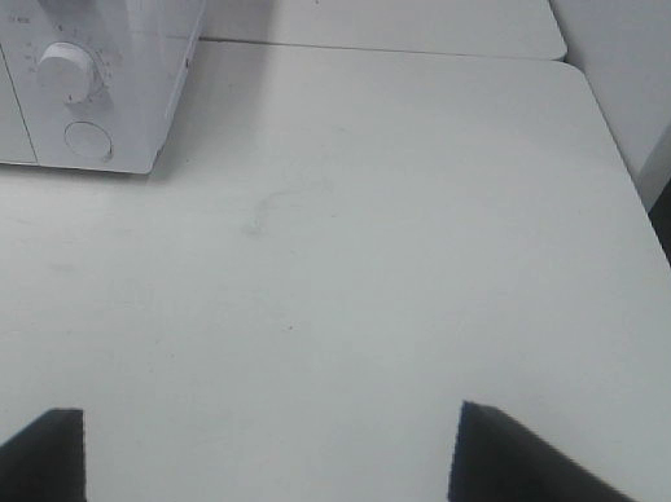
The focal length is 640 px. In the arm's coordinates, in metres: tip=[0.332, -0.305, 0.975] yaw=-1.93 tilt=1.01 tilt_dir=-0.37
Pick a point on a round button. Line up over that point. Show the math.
Round button: pixel (88, 140)
Spot straight below the gripper: below the picture
Gap right in the picture: about -0.127 m
Gap up in the picture: about 0.345 m
Picture right, in the arm's axes = (cos(yaw), sin(yaw)) = (cos(-1.93), sin(-1.93)) = (-0.352, -0.936)
Picture up, in the arm's axes = (-sin(yaw), cos(yaw)) = (0.936, -0.352)
Move = gap right * picture right + gap up * picture up = -0.127 * (-0.352, -0.936) + 0.345 * (0.936, -0.352) = (0.368, -0.003) m
Target = tip + move = (0.332, -0.305) + (0.368, -0.003) = (0.700, -0.308) m
Length of the move = sqrt(0.368^2 + (-0.003)^2) = 0.368 m
Lined up before moving (within 0.02 m)? 0.368 >= 0.02, so no
